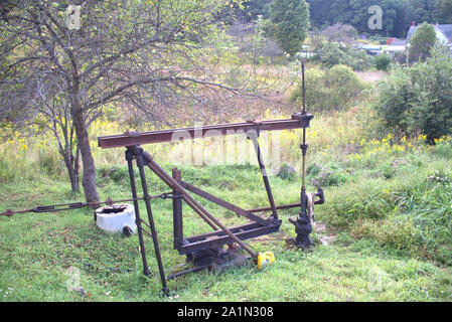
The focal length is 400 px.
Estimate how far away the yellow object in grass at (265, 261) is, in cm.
414.1
